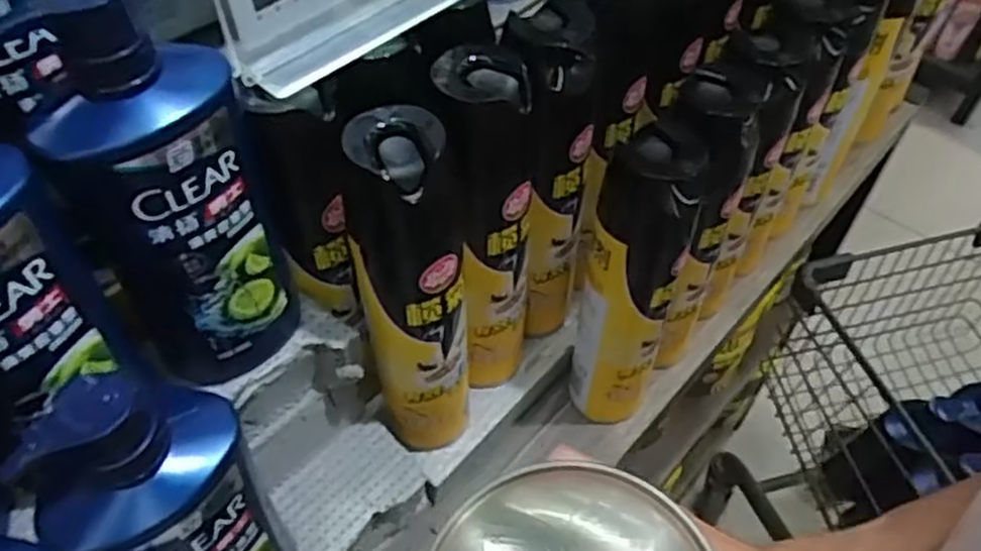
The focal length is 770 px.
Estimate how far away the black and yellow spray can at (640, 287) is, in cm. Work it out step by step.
Opposite edges: (671, 119), (595, 423)
Physical size ~ 22.7 cm
Size in the image = sqrt((671 - 595)**2 + (423 - 119)**2) = 313 px
Depth = focal length * physical size / size in the image = 770 * 22.7 / 313 = 55.8 cm
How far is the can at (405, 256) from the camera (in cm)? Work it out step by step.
Opposite edges: (390, 103), (427, 450)
Physical size ~ 22.1 cm
Size in the image = sqrt((427 - 390)**2 + (450 - 103)**2) = 349 px
Depth = focal length * physical size / size in the image = 770 * 22.1 / 349 = 48.8 cm
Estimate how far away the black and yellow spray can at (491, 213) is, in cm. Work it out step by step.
Opposite edges: (471, 42), (512, 377)
Physical size ~ 22.8 cm
Size in the image = sqrt((512 - 471)**2 + (377 - 42)**2) = 337 px
Depth = focal length * physical size / size in the image = 770 * 22.8 / 337 = 52.1 cm
